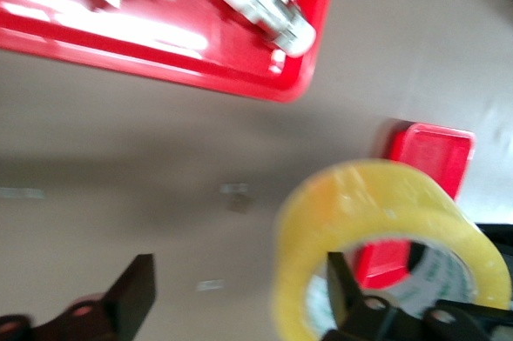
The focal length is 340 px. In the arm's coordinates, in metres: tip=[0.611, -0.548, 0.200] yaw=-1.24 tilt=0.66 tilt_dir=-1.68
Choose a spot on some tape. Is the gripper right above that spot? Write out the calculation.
Tape: at (354, 203)
Where the gripper would land: (128, 141)
Offset right in the image ≈ 0.058 m
Offset up in the image ≈ 0.020 m (measured in the arm's xy plane; from this camera angle, the point appears below the landing spot)
Image right, in the arm's axes = (cos(yaw), sin(yaw)) = (cos(-1.24), sin(-1.24)) = (0.325, -0.946)
Image up, in the arm's axes = (-sin(yaw), cos(yaw)) = (0.946, 0.325)
Move = offset right * image right + offset up * image up = 0.058 * (0.325, -0.946) + 0.020 * (0.946, 0.325) = (0.038, -0.048) m
New position = tip + move = (0.611, -0.548) + (0.038, -0.048) = (0.649, -0.596) m
Length of the move = sqrt(0.038^2 + (-0.048)^2) = 0.061 m
Lined up (within 0.02 m)? 0.061 >= 0.02, so no
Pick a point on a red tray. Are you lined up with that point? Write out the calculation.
Red tray: at (189, 40)
Where the gripper would land: (128, 141)
Offset right in the image ≈ 0.072 m
Offset up in the image ≈ 0.090 m
Image right, in the arm's axes = (cos(yaw), sin(yaw)) = (cos(-1.24), sin(-1.24)) = (0.325, -0.946)
Image up, in the arm's axes = (-sin(yaw), cos(yaw)) = (0.946, 0.325)
Move = offset right * image right + offset up * image up = 0.072 * (0.325, -0.946) + 0.090 * (0.946, 0.325) = (0.109, -0.039) m
New position = tip + move = (0.611, -0.548) + (0.109, -0.039) = (0.720, -0.587) m
Length of the move = sqrt(0.109^2 + (-0.039)^2) = 0.116 m
Lined up (within 0.02 m)? 0.116 >= 0.02, so no
